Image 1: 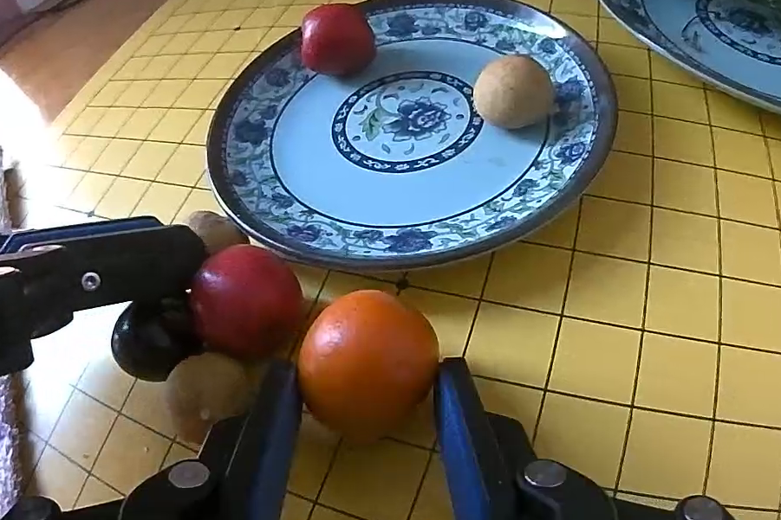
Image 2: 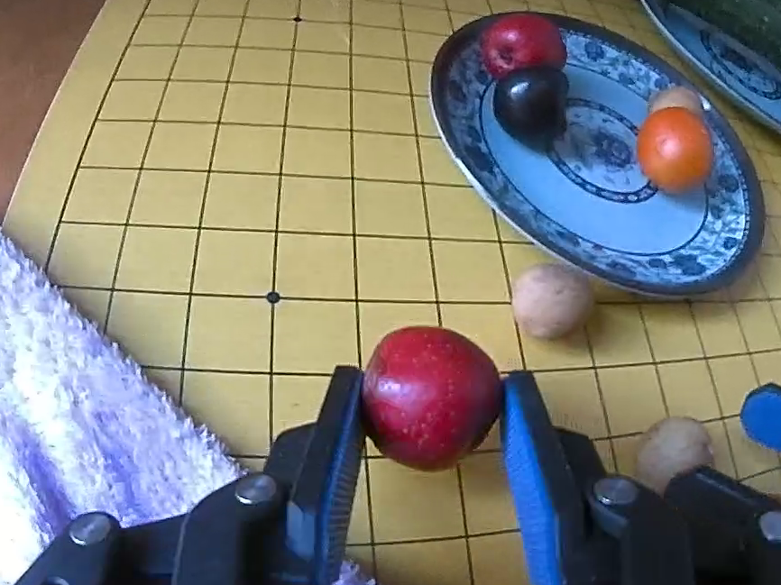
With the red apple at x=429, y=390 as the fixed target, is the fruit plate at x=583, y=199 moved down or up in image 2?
Down
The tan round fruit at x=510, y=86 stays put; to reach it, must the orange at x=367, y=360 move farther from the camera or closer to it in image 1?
Farther
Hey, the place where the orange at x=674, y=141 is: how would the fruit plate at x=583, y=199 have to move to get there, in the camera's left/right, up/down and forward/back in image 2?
Right 3.4cm, up 2.1cm and back 0.7cm
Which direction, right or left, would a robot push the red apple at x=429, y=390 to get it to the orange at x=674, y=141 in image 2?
Right
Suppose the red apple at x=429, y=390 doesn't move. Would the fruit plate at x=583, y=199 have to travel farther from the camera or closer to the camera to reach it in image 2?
Closer
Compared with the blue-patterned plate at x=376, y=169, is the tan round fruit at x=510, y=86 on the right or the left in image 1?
Right
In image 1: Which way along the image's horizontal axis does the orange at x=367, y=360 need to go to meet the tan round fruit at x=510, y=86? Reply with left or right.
Right
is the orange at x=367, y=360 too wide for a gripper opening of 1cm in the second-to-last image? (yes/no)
Yes
